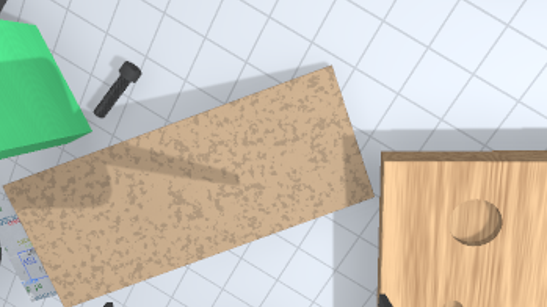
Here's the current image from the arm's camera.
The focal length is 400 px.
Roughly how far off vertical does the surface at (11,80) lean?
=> ~0°
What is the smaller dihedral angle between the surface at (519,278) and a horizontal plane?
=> ~0°
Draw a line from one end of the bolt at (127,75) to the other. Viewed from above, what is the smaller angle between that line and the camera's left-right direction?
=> ~47°
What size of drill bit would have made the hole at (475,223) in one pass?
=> ~1 inch
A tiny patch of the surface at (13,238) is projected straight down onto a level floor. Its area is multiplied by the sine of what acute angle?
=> ~90°
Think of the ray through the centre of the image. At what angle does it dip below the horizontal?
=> ~74°
